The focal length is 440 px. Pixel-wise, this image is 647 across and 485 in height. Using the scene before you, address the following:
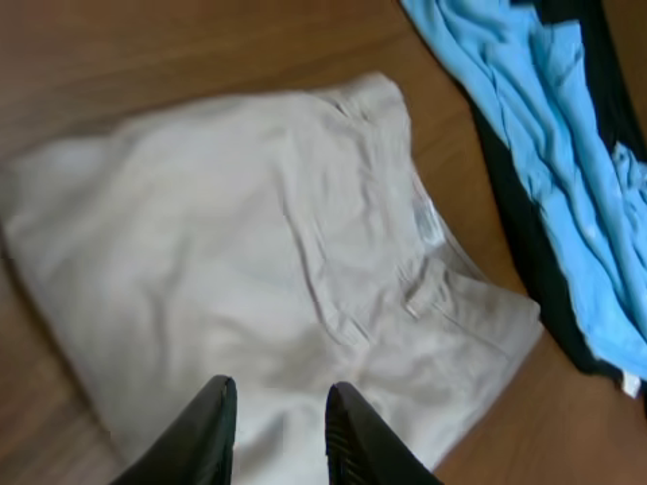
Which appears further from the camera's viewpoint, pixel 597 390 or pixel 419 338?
pixel 597 390

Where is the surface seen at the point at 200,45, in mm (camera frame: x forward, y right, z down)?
(263, -76, -122)

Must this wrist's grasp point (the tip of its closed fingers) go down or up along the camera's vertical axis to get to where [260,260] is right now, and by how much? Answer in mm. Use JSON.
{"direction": "up", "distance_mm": 25}

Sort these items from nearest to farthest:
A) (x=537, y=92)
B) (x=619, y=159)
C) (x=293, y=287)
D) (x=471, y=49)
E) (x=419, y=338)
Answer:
1. (x=293, y=287)
2. (x=419, y=338)
3. (x=471, y=49)
4. (x=537, y=92)
5. (x=619, y=159)

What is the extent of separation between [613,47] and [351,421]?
700 millimetres

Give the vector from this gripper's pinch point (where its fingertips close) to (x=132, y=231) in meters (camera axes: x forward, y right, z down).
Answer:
(0.068, -0.064, -0.038)

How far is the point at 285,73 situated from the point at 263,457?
23.8 centimetres

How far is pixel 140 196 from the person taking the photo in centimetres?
16.6

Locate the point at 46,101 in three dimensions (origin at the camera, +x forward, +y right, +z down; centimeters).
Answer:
(20.7, -13.9, -7.1)

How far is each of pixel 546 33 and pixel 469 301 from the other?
0.999 ft

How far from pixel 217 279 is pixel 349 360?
100 mm

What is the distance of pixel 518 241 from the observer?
0.43m

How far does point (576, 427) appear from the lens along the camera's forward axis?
0.47 m

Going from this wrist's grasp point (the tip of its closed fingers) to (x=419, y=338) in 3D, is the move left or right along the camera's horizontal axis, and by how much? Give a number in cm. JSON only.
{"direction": "right", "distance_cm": 7.0}

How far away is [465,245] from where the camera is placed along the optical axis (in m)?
0.40

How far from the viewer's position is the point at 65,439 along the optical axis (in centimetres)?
19.4

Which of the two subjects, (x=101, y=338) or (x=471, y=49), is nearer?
(x=101, y=338)

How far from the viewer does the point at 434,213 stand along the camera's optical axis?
0.36 m

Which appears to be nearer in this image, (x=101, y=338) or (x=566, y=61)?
(x=101, y=338)

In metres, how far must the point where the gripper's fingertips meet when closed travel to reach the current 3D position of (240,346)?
0.10

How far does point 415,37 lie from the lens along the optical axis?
0.39 m

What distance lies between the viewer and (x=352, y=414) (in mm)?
75

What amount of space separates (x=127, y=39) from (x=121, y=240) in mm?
140

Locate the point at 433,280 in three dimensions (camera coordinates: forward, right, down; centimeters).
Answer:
(31.4, 7.6, 2.7)

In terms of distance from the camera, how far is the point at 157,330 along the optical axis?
16.5cm

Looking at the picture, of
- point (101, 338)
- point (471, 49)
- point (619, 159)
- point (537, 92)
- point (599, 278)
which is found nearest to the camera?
point (101, 338)

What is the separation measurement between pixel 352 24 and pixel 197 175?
0.23 m
